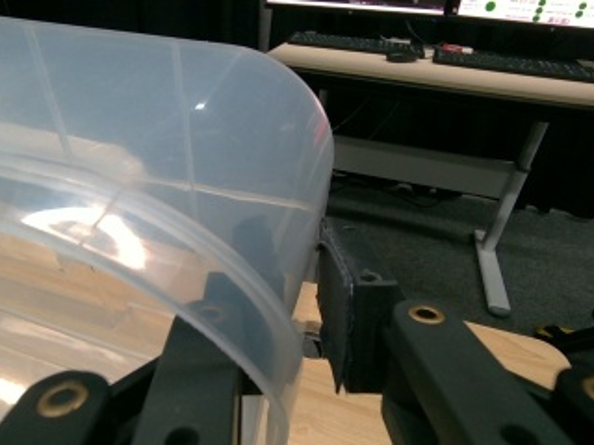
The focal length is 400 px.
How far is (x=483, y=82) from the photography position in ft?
3.497

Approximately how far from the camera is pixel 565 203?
2.050 m

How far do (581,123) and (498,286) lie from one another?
68.0cm

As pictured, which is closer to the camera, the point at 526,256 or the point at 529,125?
the point at 529,125

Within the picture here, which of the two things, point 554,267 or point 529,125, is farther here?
point 554,267

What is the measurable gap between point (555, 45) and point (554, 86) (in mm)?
441

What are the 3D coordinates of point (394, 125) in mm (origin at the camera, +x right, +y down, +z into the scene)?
(426, -433, 1834)

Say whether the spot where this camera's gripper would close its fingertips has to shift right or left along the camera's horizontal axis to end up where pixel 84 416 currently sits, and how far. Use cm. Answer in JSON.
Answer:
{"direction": "left", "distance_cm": 2.5}

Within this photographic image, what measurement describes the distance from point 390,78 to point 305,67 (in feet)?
0.708

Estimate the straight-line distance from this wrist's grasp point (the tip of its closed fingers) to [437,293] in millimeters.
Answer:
1494

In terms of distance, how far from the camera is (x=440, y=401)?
0.052 metres

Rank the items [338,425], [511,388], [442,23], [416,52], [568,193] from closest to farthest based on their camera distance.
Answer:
1. [511,388]
2. [338,425]
3. [416,52]
4. [442,23]
5. [568,193]

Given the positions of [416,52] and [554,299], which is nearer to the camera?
[416,52]

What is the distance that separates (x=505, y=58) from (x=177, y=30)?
1.218 meters

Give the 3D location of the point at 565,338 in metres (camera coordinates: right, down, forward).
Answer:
(0.750, 0.327, 1.201)

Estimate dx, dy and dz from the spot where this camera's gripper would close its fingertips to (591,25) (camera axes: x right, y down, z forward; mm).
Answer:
(890, -608, 1193)

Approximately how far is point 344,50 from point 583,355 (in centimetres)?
116.5

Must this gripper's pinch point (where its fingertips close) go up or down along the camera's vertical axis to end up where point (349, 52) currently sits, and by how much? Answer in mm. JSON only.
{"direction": "up", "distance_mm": 528}

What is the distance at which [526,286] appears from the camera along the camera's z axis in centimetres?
158.7

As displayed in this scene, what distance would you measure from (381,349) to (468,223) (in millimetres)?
2001

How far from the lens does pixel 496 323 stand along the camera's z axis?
1402 mm

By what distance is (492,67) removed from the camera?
3.928ft

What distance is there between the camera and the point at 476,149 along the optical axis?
5.955ft

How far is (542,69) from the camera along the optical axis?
120.7cm

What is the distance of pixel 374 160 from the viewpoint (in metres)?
1.695

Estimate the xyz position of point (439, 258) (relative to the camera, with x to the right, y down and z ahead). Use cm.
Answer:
(56.4, 14.5, 167.6)

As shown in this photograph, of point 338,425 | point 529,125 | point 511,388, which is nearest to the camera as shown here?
point 511,388
